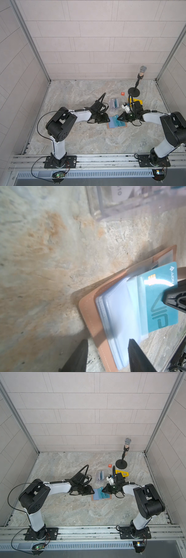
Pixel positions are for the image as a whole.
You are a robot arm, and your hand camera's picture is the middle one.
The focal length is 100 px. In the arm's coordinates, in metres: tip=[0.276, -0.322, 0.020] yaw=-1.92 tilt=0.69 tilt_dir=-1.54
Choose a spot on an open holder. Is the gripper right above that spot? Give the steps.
Open holder: pixel (90, 314)
Where the gripper would land: (100, 336)
Offset right in the image ~ -0.010 m
Offset up in the image ~ 0.026 m
Image right, in the arm's axes = (cos(yaw), sin(yaw)) = (cos(-1.92), sin(-1.92)) = (-0.342, -0.940)
Image up, in the arm's axes = (-sin(yaw), cos(yaw)) = (0.940, -0.342)
Move = offset right * image right + offset up * image up = -0.010 * (-0.342, -0.940) + 0.026 * (0.940, -0.342) = (0.028, 0.001) m
Goal = tip + move = (0.276, -0.322) + (0.028, 0.001) = (0.304, -0.321) m
Length of the move = sqrt(0.028**2 + 0.001**2) = 0.028 m
Lined up (within 0.02 m)? 0.028 >= 0.02, so no
